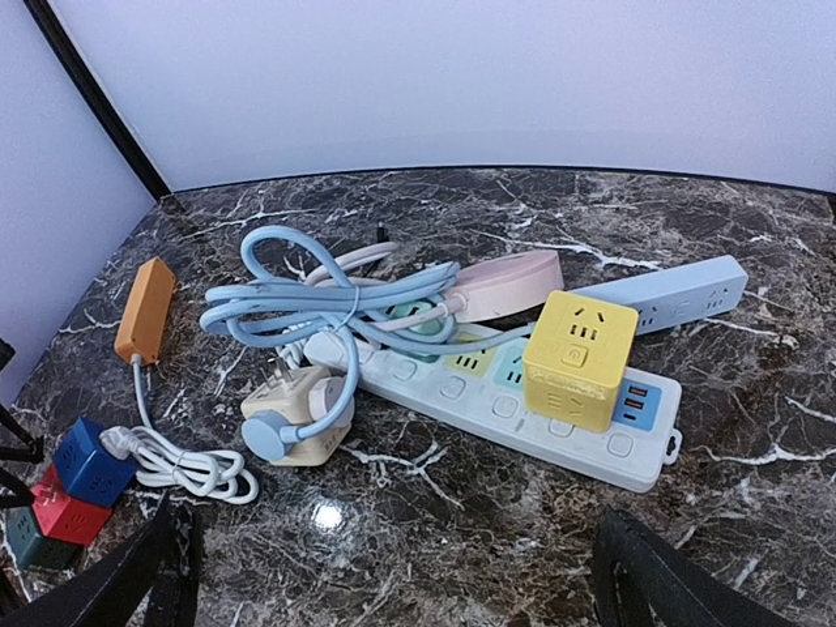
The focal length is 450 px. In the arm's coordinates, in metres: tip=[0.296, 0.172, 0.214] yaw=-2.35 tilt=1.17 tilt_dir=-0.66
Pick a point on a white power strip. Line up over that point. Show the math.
White power strip: at (472, 392)
Spot straight below the gripper: (495, 597)
Gap right in the picture: about -0.002 m
Gap up in the picture: about 0.140 m
Picture right, in the arm's axes = (cos(yaw), sin(yaw)) = (cos(-2.35), sin(-2.35)) = (-0.703, -0.711)
Picture up, in the arm's axes = (-sin(yaw), cos(yaw)) = (0.711, -0.703)
Move = gap right * picture right + gap up * picture up = -0.002 * (-0.703, -0.711) + 0.140 * (0.711, -0.703) = (0.101, -0.097) m
New position = tip + move = (0.296, 0.172) + (0.101, -0.097) = (0.397, 0.075) m
Length of the move = sqrt(0.101^2 + (-0.097)^2) = 0.140 m
Already lined up (within 0.02 m)? 0.140 >= 0.02, so no
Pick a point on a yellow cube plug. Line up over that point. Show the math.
Yellow cube plug: at (576, 353)
Spot straight below the gripper: (495, 597)
Gap right in the picture: about 0.067 m
Gap up in the picture: about 0.117 m
Picture right, in the arm's axes = (cos(yaw), sin(yaw)) = (cos(-2.35), sin(-2.35)) = (-0.703, -0.711)
Picture up, in the arm's axes = (-sin(yaw), cos(yaw)) = (0.711, -0.703)
Move = gap right * picture right + gap up * picture up = 0.067 * (-0.703, -0.711) + 0.117 * (0.711, -0.703) = (0.036, -0.130) m
New position = tip + move = (0.296, 0.172) + (0.036, -0.130) = (0.332, 0.042) m
Length of the move = sqrt(0.036^2 + (-0.130)^2) = 0.135 m
Already lined up (within 0.02 m)? 0.135 >= 0.02, so no
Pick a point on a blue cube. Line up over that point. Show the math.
Blue cube: at (94, 477)
Spot straight below the gripper: (495, 597)
Gap right in the picture: about -0.347 m
Gap up in the picture: about 0.077 m
Picture right, in the arm's axes = (cos(yaw), sin(yaw)) = (cos(-2.35), sin(-2.35)) = (-0.703, -0.711)
Picture up, in the arm's axes = (-sin(yaw), cos(yaw)) = (0.711, -0.703)
Move = gap right * picture right + gap up * picture up = -0.347 * (-0.703, -0.711) + 0.077 * (0.711, -0.703) = (0.299, 0.193) m
New position = tip + move = (0.296, 0.172) + (0.299, 0.193) = (0.595, 0.365) m
Length of the move = sqrt(0.299^2 + 0.193^2) = 0.356 m
Already lined up (within 0.02 m)? 0.356 >= 0.02, so no
